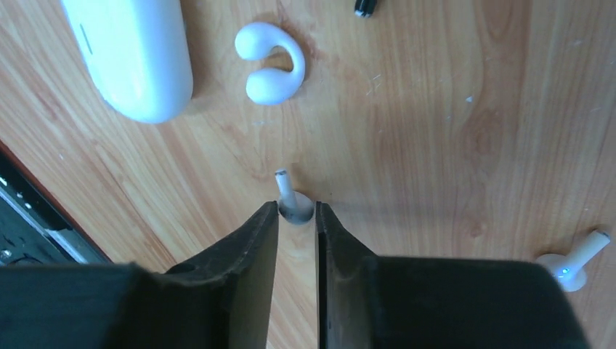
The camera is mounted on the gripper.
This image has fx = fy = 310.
(1) Between the surface at (x=524, y=106) and the surface at (x=225, y=243), how far is it? Roughly is fine. Don't use digits.
Solution: Eleven centimetres
(2) Is the camera closer to the hook-shaped white earbud than to the surface at (x=599, y=299)?
Solution: Yes
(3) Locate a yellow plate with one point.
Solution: Not in frame
(4) I'd like the distance from the camera to the closed white case. Roughly is fine. Don't use digits.
Solution: Ten centimetres
